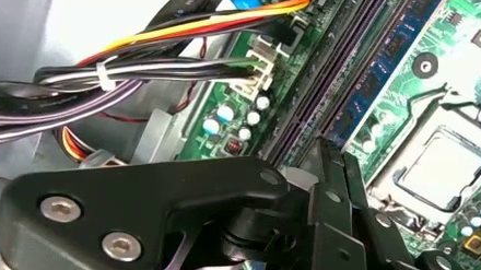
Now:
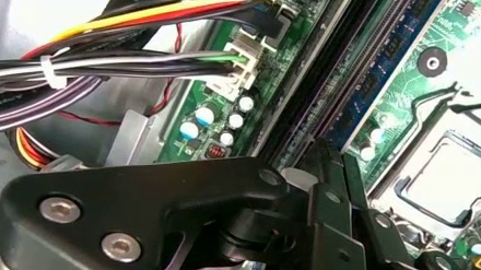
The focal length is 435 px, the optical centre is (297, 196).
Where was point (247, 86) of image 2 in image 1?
[265, 88]
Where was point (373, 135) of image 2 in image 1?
[373, 129]
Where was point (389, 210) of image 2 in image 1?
[388, 197]
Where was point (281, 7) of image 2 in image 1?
[294, 18]
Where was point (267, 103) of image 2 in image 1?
[280, 102]
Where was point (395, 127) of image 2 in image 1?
[393, 123]
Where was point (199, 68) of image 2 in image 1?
[226, 72]
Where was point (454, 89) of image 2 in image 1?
[444, 89]
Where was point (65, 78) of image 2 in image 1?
[114, 81]
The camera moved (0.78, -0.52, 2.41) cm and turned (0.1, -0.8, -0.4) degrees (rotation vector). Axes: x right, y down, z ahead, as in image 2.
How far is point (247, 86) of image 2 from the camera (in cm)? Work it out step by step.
Match in image 1: (265, 88)
Lens distortion: small
With the camera's turn undone = (265, 88) rotated by (-0.1, 0.8, 0.4) degrees = (272, 89)
Shift in x = 272 − 247 = 25 px
Pixels from centre = 272 − 297 = -25 px
Depth = (focal length × move right − pixels from centre × move ahead) ÷ shift = (435 × 0.78 − (-25) × 2.41) ÷ 25 = (339.3 − (-60.25)) ÷ 25 = 399.55 ÷ 25 = 16.0 cm
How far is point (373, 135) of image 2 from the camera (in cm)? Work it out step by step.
Match in image 1: (373, 129)
Lens distortion: small
With the camera's turn undone = (373, 129) rotated by (-0.1, 0.8, 0.4) degrees = (380, 130)
Shift in x = 380 − 373 = 7 px, too small to triangulate
Depth ≈ 18.9 cm
